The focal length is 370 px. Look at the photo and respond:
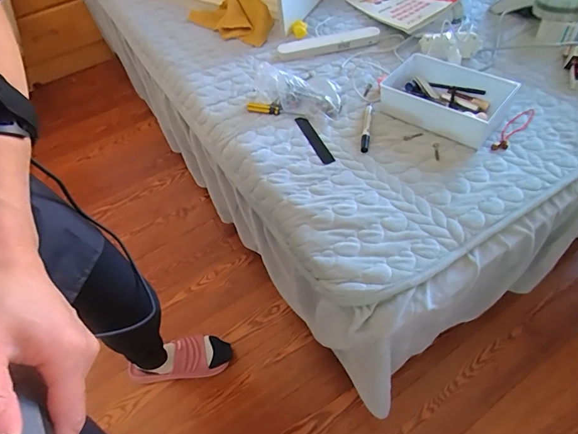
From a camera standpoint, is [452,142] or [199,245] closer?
[452,142]

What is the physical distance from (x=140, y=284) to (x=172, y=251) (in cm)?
59.9

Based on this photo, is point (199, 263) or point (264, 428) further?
point (199, 263)

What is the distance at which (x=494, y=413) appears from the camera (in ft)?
2.54

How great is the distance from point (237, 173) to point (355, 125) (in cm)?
25.2

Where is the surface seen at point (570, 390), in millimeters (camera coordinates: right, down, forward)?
(668, 413, 794)

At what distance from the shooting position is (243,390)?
0.89 metres

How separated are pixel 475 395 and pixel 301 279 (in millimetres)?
560

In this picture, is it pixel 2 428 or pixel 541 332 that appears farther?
pixel 541 332

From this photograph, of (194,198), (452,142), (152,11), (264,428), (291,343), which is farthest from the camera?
(194,198)

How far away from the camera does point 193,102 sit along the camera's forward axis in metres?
0.83

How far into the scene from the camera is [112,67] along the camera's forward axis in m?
1.64

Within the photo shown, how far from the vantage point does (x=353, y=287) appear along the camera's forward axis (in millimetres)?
509

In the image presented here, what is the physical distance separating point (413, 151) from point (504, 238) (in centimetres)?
22.4

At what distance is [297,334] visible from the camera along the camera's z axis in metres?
0.94

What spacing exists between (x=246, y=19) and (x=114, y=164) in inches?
28.31

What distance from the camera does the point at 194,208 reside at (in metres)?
1.20

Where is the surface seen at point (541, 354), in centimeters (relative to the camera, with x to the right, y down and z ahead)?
(63.4, 34.4, 84.8)

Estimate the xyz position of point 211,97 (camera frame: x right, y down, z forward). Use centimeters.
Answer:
(-16.8, -25.8, 83.6)

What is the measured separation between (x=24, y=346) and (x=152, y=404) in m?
0.78

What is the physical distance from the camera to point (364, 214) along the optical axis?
1.899 feet

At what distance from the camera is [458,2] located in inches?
34.58

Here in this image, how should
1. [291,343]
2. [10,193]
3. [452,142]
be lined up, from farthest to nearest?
[291,343], [452,142], [10,193]
